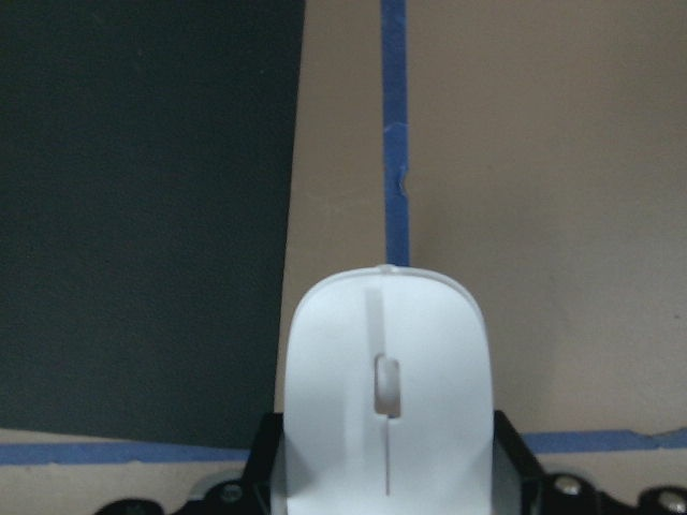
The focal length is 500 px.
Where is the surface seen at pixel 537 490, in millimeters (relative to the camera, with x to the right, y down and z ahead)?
(42, 54, 112)

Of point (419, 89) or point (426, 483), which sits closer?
point (426, 483)

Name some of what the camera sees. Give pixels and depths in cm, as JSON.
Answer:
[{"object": "mouse", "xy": [385, 396], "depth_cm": 13.6}, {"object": "mat", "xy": [144, 214], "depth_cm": 20.6}]

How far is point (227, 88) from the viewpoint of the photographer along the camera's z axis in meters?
0.20

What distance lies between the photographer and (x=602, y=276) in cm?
21.4

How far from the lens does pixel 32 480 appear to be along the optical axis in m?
0.22

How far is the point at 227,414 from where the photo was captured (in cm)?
21.5

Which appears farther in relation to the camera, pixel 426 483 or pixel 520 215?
pixel 520 215

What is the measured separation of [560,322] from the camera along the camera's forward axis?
0.708 feet

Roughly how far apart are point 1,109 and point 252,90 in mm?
102

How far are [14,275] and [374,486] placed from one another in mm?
172

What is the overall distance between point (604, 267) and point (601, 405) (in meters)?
0.06

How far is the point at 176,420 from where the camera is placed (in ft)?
0.71

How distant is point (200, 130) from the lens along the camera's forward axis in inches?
7.99

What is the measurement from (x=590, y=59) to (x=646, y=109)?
0.03 metres

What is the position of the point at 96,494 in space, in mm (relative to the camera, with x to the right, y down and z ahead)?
(-112, 106, 218)

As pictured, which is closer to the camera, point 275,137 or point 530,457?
point 530,457

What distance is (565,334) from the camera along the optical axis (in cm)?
21.6
